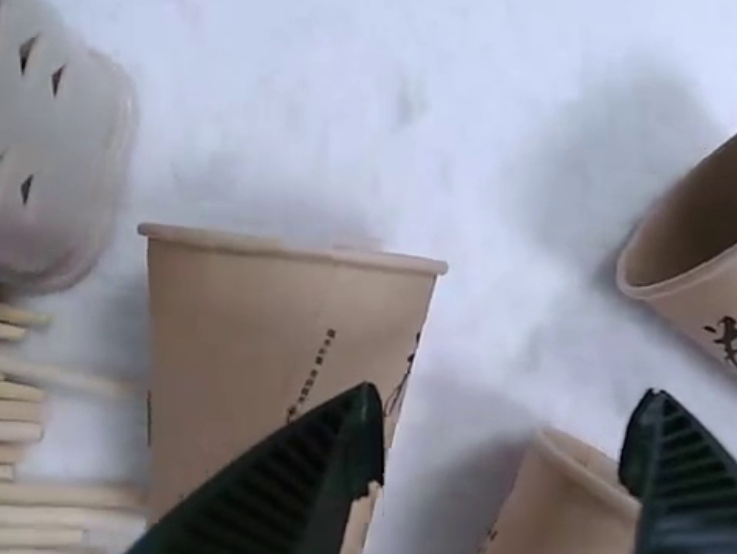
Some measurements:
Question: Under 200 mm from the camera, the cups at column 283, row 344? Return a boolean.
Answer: True

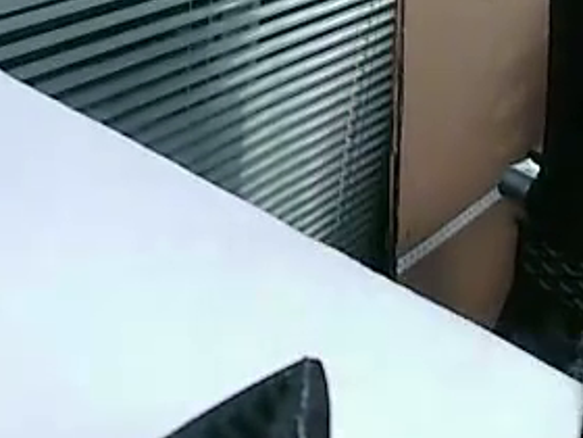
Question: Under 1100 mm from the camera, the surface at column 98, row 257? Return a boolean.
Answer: True

